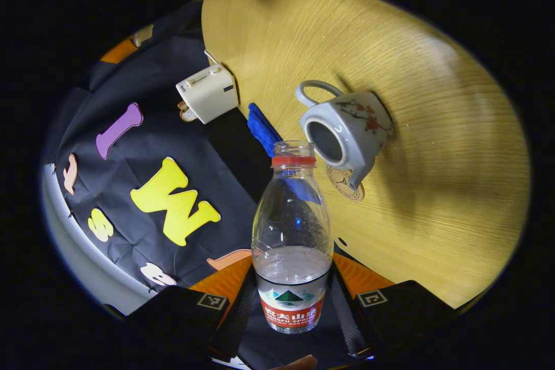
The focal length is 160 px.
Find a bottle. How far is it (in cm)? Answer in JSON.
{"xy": [291, 242], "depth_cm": 9.5}
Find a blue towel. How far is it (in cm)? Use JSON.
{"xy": [261, 129], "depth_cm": 43.0}
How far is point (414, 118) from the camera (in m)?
0.083
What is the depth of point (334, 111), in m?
0.078
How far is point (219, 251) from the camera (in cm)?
64.1
